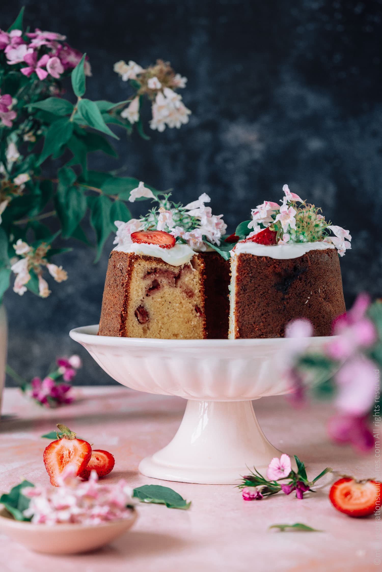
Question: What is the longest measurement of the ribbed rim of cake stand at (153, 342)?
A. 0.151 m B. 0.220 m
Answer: B. 0.220 m

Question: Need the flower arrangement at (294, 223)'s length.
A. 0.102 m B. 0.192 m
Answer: A. 0.102 m

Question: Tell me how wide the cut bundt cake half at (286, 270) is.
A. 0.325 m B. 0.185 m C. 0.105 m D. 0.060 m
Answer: C. 0.105 m

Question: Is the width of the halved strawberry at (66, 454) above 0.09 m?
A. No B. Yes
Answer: A. No

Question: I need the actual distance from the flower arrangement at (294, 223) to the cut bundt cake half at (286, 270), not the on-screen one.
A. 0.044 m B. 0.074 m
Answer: A. 0.044 m

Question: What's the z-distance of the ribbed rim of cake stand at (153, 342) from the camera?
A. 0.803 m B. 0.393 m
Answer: A. 0.803 m

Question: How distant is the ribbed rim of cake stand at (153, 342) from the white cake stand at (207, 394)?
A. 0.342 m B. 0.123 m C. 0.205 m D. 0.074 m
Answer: D. 0.074 m

